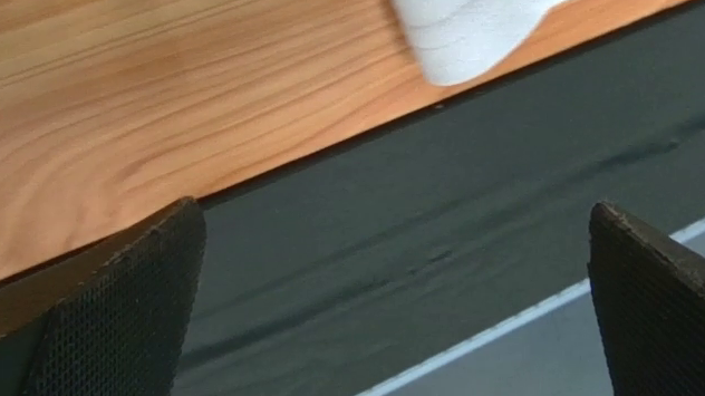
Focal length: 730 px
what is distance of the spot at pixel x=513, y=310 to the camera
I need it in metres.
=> 0.296
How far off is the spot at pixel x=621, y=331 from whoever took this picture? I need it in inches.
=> 5.0
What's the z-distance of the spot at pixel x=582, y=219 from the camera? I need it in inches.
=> 10.8
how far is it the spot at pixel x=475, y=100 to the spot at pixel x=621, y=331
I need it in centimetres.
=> 10.4
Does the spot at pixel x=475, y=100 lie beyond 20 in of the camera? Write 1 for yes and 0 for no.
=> 0
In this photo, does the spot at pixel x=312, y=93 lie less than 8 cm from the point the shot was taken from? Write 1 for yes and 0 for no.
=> 0
